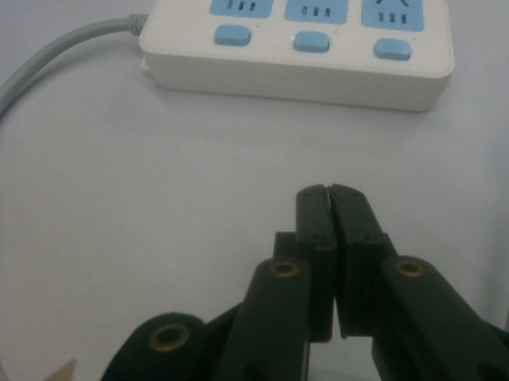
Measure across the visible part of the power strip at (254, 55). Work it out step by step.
Actual span: about 16.1 cm
Edge pixels: (143, 55), (452, 55)
Span in pixels = 452 - 143 = 309 px
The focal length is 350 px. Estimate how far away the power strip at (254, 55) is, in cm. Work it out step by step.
Distance = focal length * actual span / span in pixels = 350 * 16.1 / 309 = 18.2 cm
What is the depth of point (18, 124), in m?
0.192
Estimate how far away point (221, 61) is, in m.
0.177
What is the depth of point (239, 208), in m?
0.171
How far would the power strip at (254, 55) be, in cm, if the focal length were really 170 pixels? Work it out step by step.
Distance = focal length * actual span / span in pixels = 170 * 16.1 / 309 = 8.9 cm
